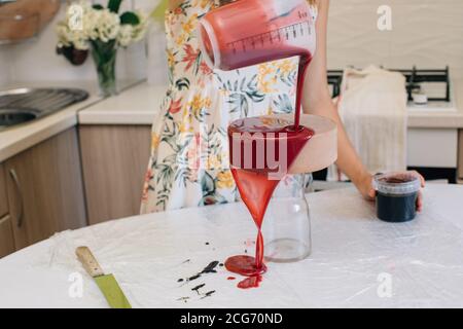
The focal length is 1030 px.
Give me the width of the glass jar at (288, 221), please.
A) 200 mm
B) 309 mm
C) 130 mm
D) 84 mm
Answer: D
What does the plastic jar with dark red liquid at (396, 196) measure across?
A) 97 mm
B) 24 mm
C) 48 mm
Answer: A
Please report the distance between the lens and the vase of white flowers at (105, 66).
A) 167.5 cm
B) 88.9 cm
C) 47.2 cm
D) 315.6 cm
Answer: D
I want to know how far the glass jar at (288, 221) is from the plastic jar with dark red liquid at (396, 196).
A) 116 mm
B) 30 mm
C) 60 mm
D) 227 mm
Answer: D
